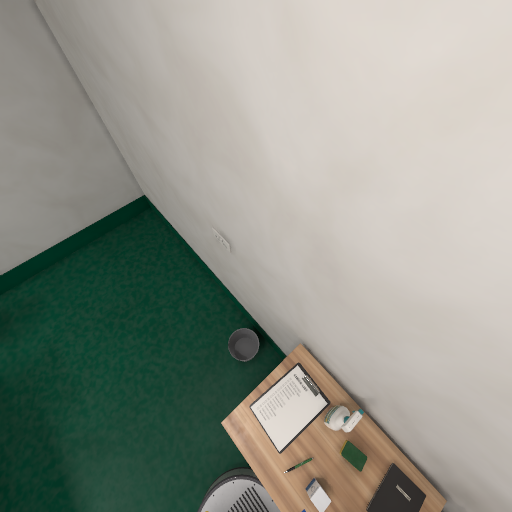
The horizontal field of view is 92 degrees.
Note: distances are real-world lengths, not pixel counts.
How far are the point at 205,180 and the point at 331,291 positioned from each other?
64.1cm

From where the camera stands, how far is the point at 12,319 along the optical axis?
2253 mm

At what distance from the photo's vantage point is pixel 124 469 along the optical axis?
1.74 metres

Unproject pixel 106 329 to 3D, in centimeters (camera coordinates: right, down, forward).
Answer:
(-134.7, 66.2, 220.8)

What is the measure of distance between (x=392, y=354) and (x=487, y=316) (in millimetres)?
337

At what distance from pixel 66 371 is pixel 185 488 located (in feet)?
4.32

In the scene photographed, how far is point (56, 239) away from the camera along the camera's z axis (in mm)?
2383

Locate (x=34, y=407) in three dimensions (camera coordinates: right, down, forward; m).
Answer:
(-1.735, 1.187, 1.921)

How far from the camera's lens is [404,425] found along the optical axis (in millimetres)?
905

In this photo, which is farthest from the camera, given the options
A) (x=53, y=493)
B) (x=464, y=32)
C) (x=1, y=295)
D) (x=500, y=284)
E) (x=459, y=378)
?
(x=1, y=295)

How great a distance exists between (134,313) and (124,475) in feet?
3.84

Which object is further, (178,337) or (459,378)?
(178,337)

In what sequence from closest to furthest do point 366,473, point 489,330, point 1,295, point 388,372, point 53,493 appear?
point 489,330, point 388,372, point 366,473, point 53,493, point 1,295

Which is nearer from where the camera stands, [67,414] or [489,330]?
[489,330]

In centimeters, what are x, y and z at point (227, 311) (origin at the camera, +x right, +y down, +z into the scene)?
(-26.6, 51.7, 228.5)

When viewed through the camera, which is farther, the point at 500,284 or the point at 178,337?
the point at 178,337

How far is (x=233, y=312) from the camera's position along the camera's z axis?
228.0cm

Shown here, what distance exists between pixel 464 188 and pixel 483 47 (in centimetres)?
14.1

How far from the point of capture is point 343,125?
1.228 feet

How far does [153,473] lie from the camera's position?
1.73 metres

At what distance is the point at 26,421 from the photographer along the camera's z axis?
6.157 feet

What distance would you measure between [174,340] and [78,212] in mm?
1534

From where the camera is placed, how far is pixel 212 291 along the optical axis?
2.38 meters
